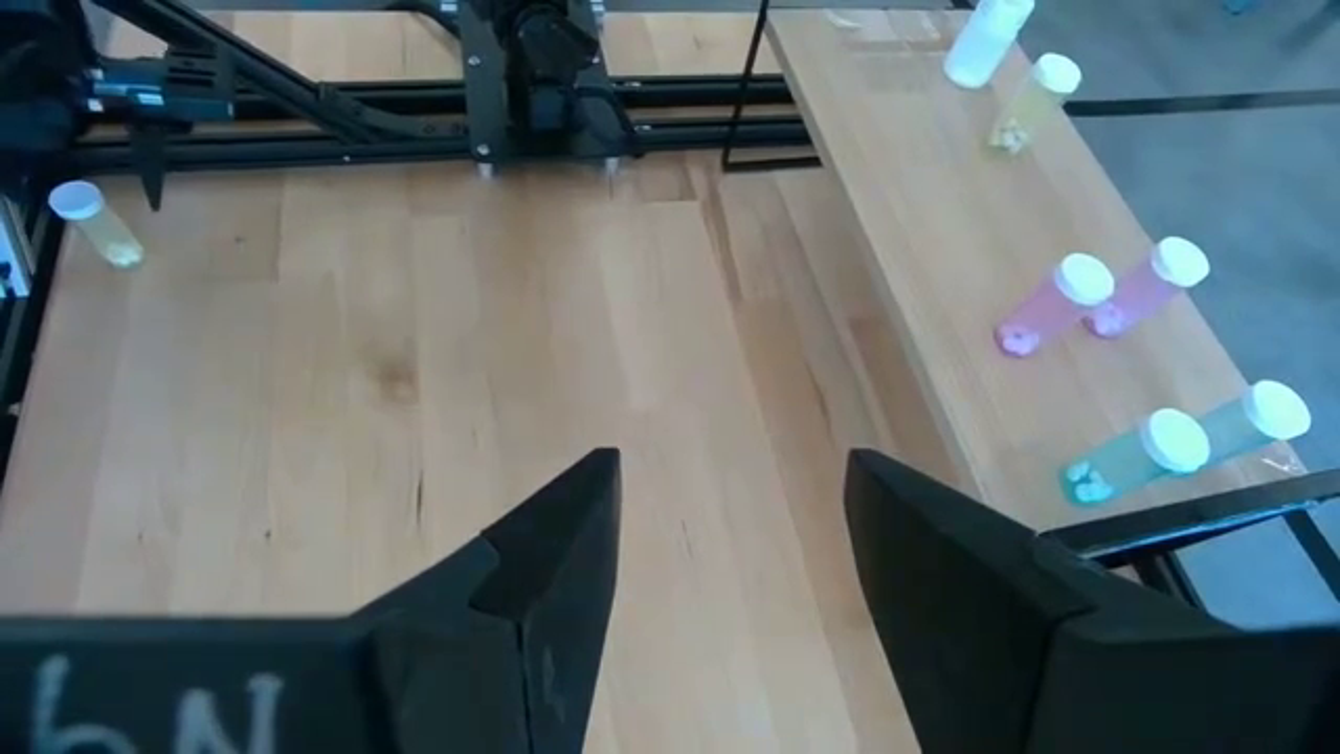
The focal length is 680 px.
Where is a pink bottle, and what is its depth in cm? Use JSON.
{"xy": [1073, 292], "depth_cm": 32.3}
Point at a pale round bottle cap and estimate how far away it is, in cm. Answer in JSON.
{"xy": [1175, 438], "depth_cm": 28.8}
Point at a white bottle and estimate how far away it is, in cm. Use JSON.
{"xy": [974, 45], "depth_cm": 45.7}
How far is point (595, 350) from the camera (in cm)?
50.2
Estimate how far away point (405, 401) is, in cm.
46.0
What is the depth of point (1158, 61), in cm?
235.9
